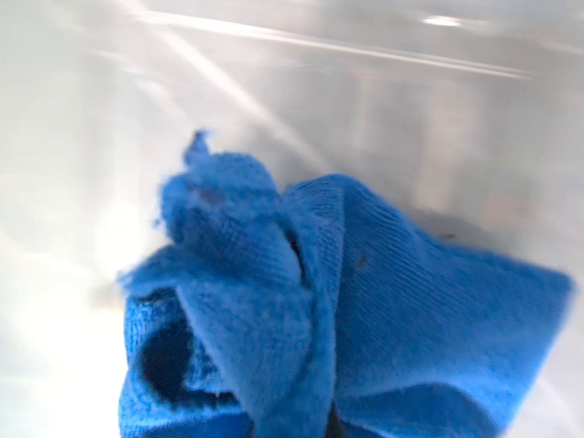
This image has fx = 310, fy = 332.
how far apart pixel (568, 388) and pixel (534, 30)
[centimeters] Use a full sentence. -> Pixel (534, 30) lies at a distance from pixel (568, 388) of about 12.6cm.
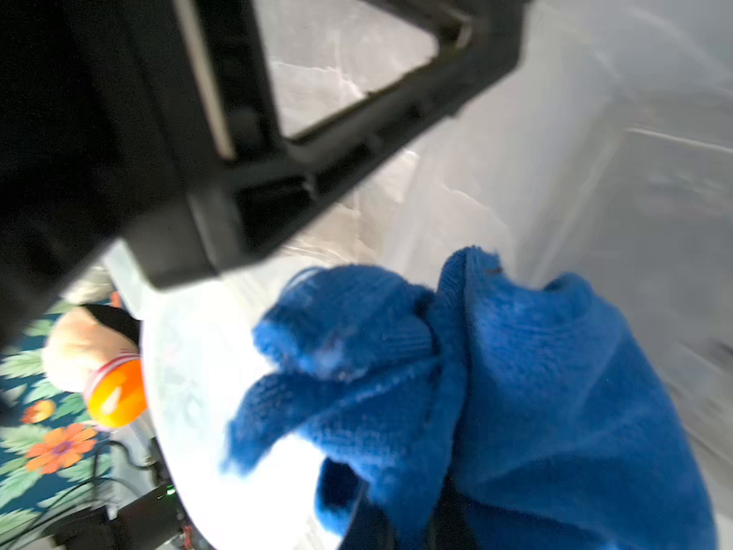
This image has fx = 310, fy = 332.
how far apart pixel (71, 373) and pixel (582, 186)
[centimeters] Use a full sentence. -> Pixel (582, 186) lies at a distance from pixel (71, 373) of about 58.7cm.
